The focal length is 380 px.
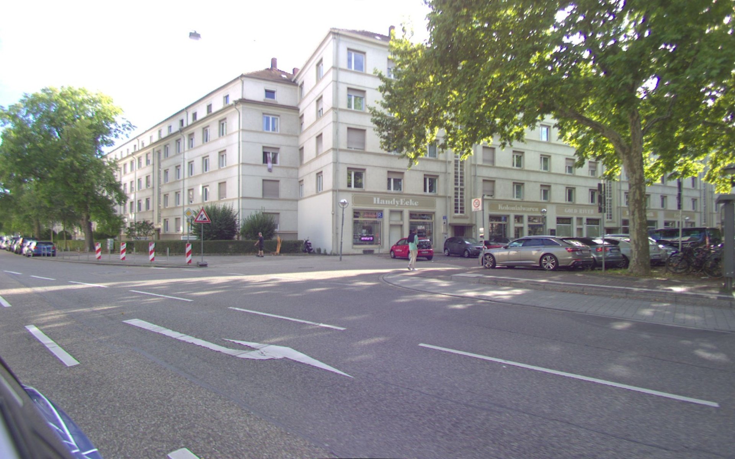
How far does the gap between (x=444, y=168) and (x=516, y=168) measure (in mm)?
8623

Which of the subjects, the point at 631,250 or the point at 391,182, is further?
the point at 391,182

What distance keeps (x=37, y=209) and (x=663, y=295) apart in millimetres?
59413

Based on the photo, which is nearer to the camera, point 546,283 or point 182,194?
point 546,283

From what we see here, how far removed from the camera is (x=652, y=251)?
1376cm

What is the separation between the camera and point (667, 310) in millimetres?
7938

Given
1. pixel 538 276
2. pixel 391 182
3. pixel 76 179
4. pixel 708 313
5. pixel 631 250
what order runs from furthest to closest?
pixel 76 179 → pixel 391 182 → pixel 631 250 → pixel 538 276 → pixel 708 313

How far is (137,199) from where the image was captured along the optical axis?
54.9m

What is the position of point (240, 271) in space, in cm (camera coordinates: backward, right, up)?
(-1724, -548, -189)

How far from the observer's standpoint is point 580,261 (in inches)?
580

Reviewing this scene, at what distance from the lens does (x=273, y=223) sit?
3018 centimetres

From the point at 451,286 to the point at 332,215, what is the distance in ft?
57.9

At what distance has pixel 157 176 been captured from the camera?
50.3 meters

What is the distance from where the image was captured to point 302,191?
34937 mm

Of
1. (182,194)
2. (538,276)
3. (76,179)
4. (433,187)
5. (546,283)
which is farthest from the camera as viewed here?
(182,194)

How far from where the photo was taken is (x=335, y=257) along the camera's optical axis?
1120 inches

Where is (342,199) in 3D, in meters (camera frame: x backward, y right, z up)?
(-28.81, -1.51, 2.15)

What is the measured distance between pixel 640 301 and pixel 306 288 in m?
8.46

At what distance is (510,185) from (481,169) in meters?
3.93

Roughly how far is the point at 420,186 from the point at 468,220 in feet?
19.3

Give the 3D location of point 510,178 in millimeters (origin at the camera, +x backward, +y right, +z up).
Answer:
(-36606, 14288, 4672)

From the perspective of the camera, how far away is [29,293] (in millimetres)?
10787

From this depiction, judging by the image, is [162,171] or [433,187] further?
[162,171]
